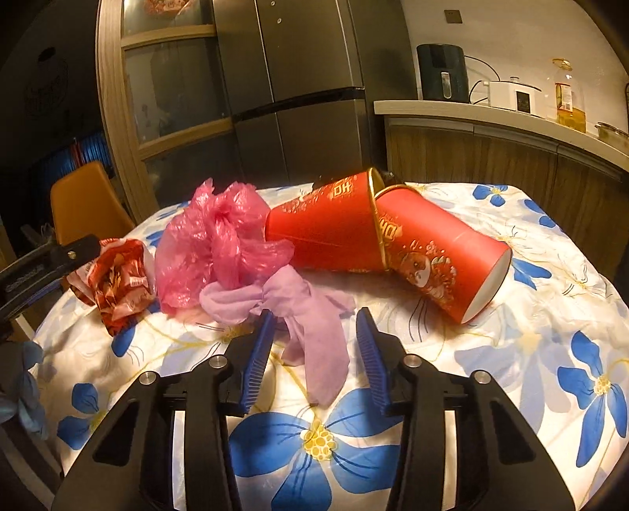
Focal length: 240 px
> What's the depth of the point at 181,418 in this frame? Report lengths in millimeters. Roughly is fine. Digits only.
98
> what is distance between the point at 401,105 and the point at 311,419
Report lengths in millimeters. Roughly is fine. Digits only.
847
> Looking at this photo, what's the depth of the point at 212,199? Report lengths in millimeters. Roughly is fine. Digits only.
157
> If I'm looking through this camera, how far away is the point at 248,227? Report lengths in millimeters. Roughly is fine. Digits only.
150
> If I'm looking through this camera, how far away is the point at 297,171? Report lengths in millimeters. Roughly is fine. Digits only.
947
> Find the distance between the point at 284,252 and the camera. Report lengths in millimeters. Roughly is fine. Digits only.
147
